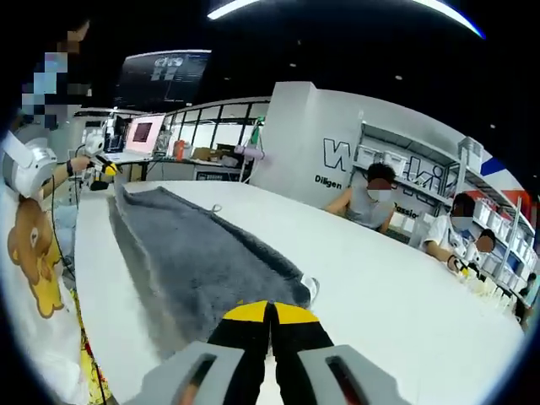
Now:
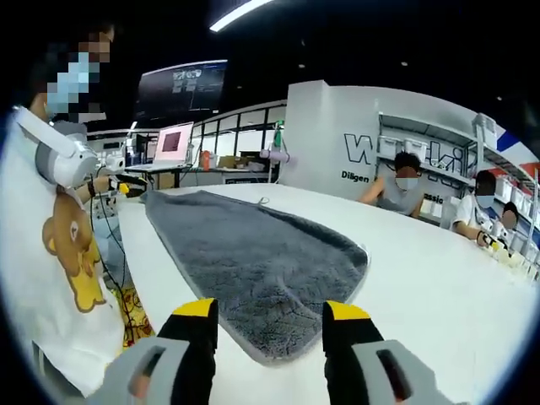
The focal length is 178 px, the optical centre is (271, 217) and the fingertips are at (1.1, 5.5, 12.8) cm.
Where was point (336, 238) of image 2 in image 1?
[282, 264]
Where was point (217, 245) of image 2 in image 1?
[159, 259]
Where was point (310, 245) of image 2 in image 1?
[253, 269]
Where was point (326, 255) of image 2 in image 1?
[267, 283]
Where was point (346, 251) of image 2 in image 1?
[290, 280]
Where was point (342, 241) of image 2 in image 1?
[289, 269]
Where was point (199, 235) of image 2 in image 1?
[146, 245]
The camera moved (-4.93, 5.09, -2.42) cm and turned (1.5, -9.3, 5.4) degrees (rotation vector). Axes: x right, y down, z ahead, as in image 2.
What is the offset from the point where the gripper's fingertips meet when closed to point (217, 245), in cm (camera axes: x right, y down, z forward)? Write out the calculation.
Match in image 1: (159, 259)
Lens distortion: too large to triangulate
Depth ≈ 31.0 cm
Right of the camera ≈ -9.8 cm
Down from the camera ≈ 5.2 cm
From the fingertips = (right, down, depth) - fingertips = (-9.8, 5.2, 31.0) - (1.1, 5.5, 12.8) = (-10.9, -0.3, 18.2) cm
Between the fingers? no
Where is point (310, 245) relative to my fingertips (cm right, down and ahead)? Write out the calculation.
Match in image 1: (253, 269)
Lens distortion: small
With the camera's turn undone = (253, 269) rotated by (-1.5, 9.3, -5.4) degrees = (287, 274)
Shift in y = 274 - 245 = 29 px
Pixels from centre = 274 - 217 = 57 px
Depth = (focal length · move down - pixels from centre · move ahead) / shift = (178 · 5.09 - 57 · (-2.42)) / 29 = (906.02 - (-137.94)) / 29 = 1043.96 / 29 = 36.0 cm
Right of the camera = (x - centre x) · depth / focal length = (310 - 271) · 36.0 / 178 = 7.9 cm
Down from the camera = (y - centre y) · depth / focal length = (245 - 217) · 36.0 / 178 = 5.7 cm
From the fingertips = (right, down, depth) - fingertips = (7.9, 5.7, 36.0) - (1.1, 5.5, 12.8) = (6.8, 0.2, 23.2) cm
Between the fingers? no
